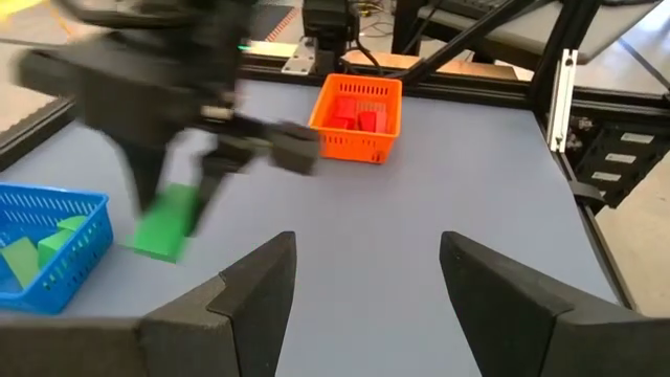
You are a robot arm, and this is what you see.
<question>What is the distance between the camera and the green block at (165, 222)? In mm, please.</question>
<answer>The green block at (165, 222) sits about 236 millimeters away.</answer>
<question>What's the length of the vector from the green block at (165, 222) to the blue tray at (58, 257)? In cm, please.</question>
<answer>About 12.6 centimeters.</answer>
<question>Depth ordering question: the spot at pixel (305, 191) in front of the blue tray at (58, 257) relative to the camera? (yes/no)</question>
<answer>no</answer>
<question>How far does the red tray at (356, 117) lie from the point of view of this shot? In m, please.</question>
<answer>Looks like 0.517 meters.</answer>
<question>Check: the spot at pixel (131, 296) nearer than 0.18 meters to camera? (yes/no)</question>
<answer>no</answer>
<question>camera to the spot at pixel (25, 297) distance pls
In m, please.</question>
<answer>0.262 meters or so.</answer>
